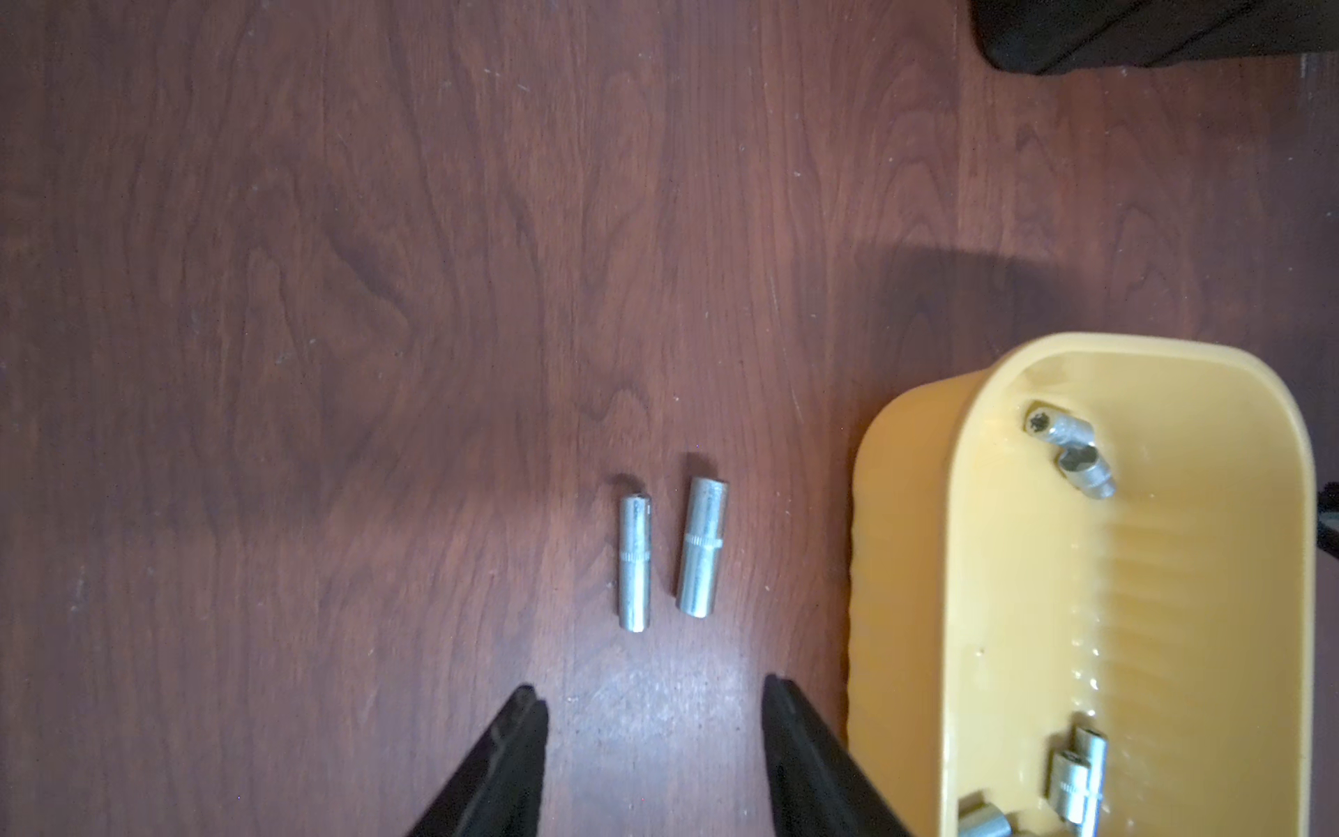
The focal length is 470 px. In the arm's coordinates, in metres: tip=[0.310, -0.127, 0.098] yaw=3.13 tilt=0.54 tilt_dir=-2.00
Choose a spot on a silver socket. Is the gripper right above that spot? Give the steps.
Silver socket: at (704, 530)
Spot straight below the gripper: (608, 571)
Error right in the image ≈ 0.035 m
Error up in the image ≈ 0.015 m
Image right, in the arm's axes = (cos(yaw), sin(yaw)) = (cos(3.13), sin(3.13)) = (-1.000, 0.012)
Image up, in the arm's axes = (-sin(yaw), cos(yaw)) = (-0.012, -1.000)
Move = error right · image right + error up · image up = 0.035 · (-1.000, 0.012) + 0.015 · (-0.012, -1.000) = (-0.035, -0.015) m
New position = tip + move = (0.310, -0.127) + (-0.035, -0.015) = (0.275, -0.142) m
Length of the move = √((-0.035)² + (-0.015)²) = 0.038 m
Lined up (within 0.02 m)? 0.038 ≥ 0.02, so no
